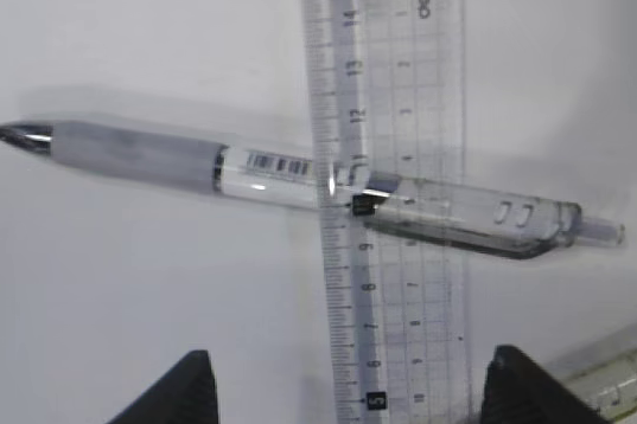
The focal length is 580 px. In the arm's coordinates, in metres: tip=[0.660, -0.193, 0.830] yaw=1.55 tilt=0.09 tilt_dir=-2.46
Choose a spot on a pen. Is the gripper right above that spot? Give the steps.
Pen: at (483, 220)
Where the gripper would land: (351, 299)
Gap right in the picture ~ 0.032 m
Gap up in the picture ~ 0.024 m
Picture right, in the arm's axes = (cos(yaw), sin(yaw)) = (cos(1.55), sin(1.55)) = (0.021, 1.000)
Picture up, in the arm's axes = (-sin(yaw), cos(yaw)) = (-1.000, 0.021)
Move = gap right * picture right + gap up * picture up = 0.032 * (0.021, 1.000) + 0.024 * (-1.000, 0.021) = (-0.023, 0.033) m
Goal = tip + move = (0.660, -0.193) + (-0.023, 0.033) = (0.637, -0.160) m
Length of the move = sqrt((-0.023)**2 + 0.033**2) = 0.040 m
Lined up (within 0.02 m)? 0.040 >= 0.02, so no
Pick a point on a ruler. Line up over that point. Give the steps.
Ruler: at (382, 39)
Where the gripper would land: (351, 299)
Gap right in the picture ~ 0.008 m
Gap up in the picture ~ 0.063 m
Picture right, in the arm's axes = (cos(yaw), sin(yaw)) = (cos(1.55), sin(1.55)) = (0.021, 1.000)
Picture up, in the arm's axes = (-sin(yaw), cos(yaw)) = (-1.000, 0.021)
Move = gap right * picture right + gap up * picture up = 0.008 * (0.021, 1.000) + 0.063 * (-1.000, 0.021) = (-0.063, 0.009) m
Goal = tip + move = (0.660, -0.193) + (-0.063, 0.009) = (0.597, -0.184) m
Length of the move = sqrt((-0.063)**2 + 0.009**2) = 0.064 m
Already lined up (within 0.02 m)? 0.064 >= 0.02, so no
